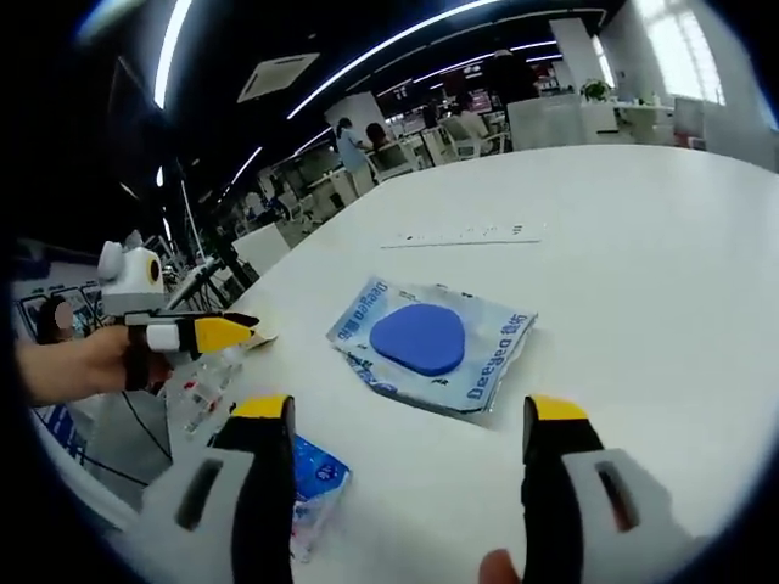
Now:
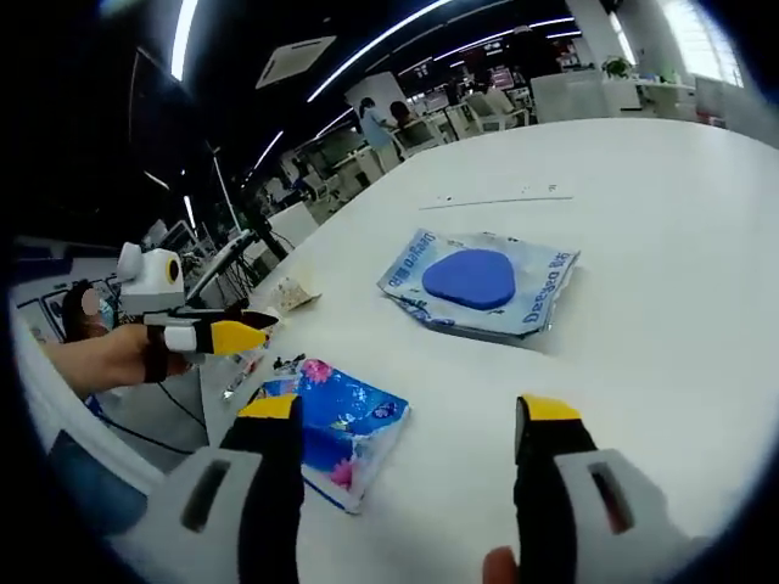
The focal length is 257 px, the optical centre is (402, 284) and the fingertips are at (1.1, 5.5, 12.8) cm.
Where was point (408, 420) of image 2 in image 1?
[348, 487]
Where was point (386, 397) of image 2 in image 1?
[328, 459]
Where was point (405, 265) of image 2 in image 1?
[355, 317]
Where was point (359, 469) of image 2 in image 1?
[303, 526]
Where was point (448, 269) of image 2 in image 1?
[396, 326]
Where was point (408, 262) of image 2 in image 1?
[358, 314]
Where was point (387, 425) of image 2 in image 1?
[327, 490]
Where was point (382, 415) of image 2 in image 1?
[325, 477]
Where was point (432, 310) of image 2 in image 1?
[377, 373]
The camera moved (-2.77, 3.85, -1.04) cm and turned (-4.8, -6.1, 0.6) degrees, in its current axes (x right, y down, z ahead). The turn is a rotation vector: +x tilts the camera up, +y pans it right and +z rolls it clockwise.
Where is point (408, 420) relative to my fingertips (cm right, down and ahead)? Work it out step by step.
Match in image 1: (348, 487)
Lens distortion: too large to triangulate
Estimated depth ≈ 17.9 cm
Right of the camera ≈ 0.4 cm
Down from the camera ≈ 10.6 cm
From the fingertips = (right, down, depth) - fingertips = (0.4, 10.6, 17.9) - (1.1, 5.5, 12.8) = (-0.7, 5.1, 5.1) cm
Would closing now pinch that exact spot? no
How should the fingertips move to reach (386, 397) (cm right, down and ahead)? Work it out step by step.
Match in image 1: (328, 459)
Lens distortion: too large to triangulate
Estimated depth ≈ 19.7 cm
Right of the camera ≈ -1.4 cm
Down from the camera ≈ 9.3 cm
From the fingertips = (right, down, depth) - fingertips = (-1.4, 9.3, 19.7) - (1.1, 5.5, 12.8) = (-2.5, 3.8, 6.9) cm
Would closing now pinch that exact spot? no
